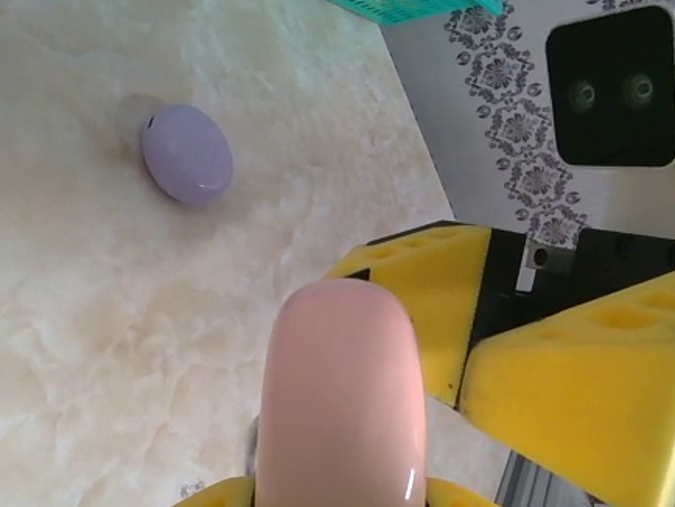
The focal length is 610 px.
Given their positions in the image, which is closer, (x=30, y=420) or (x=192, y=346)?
(x=30, y=420)

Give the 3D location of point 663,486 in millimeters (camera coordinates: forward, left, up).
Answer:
(98, -54, -38)

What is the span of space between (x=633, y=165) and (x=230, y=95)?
0.823ft

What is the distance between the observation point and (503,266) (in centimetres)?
19.3

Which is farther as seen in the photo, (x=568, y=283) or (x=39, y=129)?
(x=39, y=129)

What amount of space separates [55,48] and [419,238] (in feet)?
0.61

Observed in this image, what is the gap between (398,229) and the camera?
50.7 centimetres

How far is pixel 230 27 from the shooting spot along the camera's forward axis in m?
0.39

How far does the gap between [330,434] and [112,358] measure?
7.82 inches

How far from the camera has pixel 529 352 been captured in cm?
10.5

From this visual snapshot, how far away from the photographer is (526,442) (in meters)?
0.10

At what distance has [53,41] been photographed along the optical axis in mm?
267

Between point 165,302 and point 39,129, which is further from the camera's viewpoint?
point 165,302

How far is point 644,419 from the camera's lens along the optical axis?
0.10m

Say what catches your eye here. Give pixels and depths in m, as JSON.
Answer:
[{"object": "lilac case", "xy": [187, 154], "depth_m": 0.290}]

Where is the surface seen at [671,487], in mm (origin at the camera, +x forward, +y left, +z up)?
(99, -55, -39)

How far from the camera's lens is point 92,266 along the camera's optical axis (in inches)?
9.83

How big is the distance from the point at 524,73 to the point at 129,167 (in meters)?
0.48
